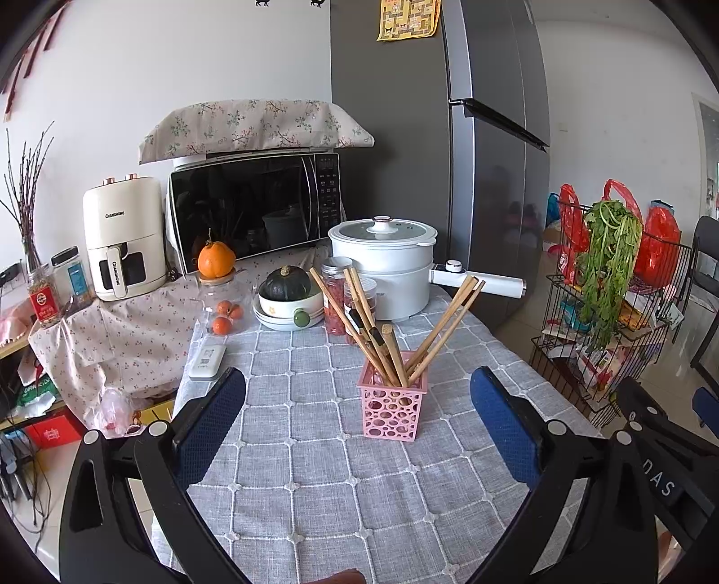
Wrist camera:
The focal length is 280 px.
- the surface at (x=353, y=500) or the surface at (x=224, y=196) in front: surface at (x=353, y=500)
- the surface at (x=358, y=447) or the surface at (x=424, y=476) farther away: surface at (x=358, y=447)
- the surface at (x=224, y=196) distance from the surface at (x=479, y=143) (millimetres): 630
- the surface at (x=479, y=143) vs the surface at (x=279, y=368) nearer: surface at (x=279, y=368)
- the surface at (x=172, y=253) distance from viewpoint (millimetres): 610
